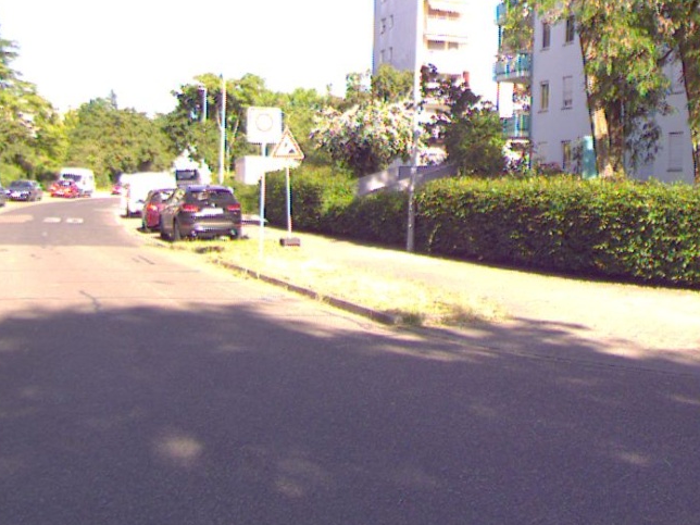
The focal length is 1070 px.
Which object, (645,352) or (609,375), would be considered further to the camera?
(645,352)

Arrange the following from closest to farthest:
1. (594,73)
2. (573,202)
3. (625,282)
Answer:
(625,282), (573,202), (594,73)

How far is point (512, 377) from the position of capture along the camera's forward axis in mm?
8971

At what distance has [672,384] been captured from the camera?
28.5 feet

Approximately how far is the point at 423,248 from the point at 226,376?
49.6 ft

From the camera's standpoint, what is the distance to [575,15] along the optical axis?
73.0 feet

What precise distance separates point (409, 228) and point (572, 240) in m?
7.54

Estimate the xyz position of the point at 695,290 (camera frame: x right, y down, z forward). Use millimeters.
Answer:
(5029, 411, 15121)

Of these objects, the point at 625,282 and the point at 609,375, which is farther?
the point at 625,282

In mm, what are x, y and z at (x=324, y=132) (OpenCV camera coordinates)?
(-1137, -6043, 51773)

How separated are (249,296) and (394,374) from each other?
21.6ft

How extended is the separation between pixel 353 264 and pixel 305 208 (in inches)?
613

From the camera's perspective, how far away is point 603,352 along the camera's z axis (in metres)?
10.6

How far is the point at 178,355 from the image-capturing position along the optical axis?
9810mm

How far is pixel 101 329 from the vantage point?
11.6m

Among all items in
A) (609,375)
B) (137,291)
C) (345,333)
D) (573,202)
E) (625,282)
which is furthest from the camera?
(573,202)

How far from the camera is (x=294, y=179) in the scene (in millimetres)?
35567

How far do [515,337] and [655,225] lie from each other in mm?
5661

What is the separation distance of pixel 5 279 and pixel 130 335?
6521mm

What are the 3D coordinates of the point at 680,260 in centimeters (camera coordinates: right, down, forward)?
(514, -2, 1613)

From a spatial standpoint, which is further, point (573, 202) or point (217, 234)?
point (217, 234)

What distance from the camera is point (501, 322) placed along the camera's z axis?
12.7 meters

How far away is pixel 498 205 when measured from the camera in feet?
68.7
